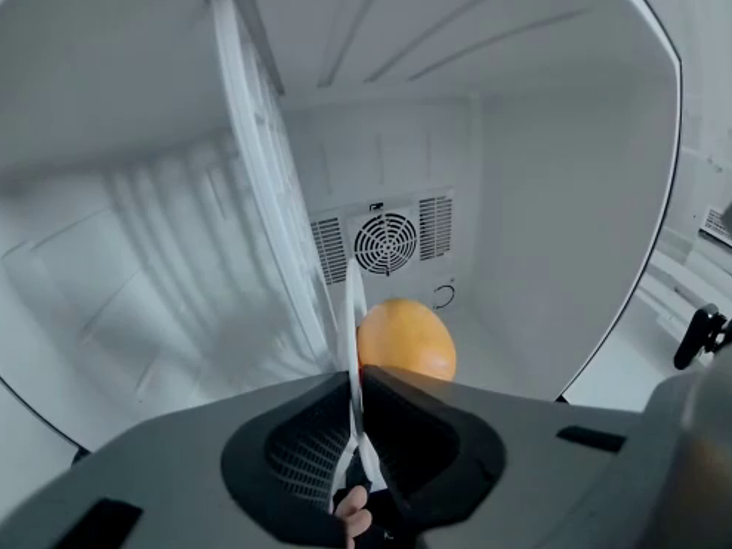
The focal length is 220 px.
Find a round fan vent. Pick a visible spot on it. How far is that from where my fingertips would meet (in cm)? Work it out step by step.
Where the fingertips would meet: at (376, 358), depth: about 11.0 cm
Round fan vent: at (385, 244), depth: about 26.1 cm
Forward = object depth - fingertip depth = 26.1 - 11.0 = 15.1 cm
Right of the fingertips: about 2.0 cm
Down from the fingertips: about -6.6 cm
Straight-line distance = sqrt(forward^2 + right^2 + down^2) = sqrt(15.1^2 + 2.0^2 + (-6.6)^2) = 16.6 cm
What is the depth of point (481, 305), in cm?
31.1
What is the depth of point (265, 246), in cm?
23.4
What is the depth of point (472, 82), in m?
0.16
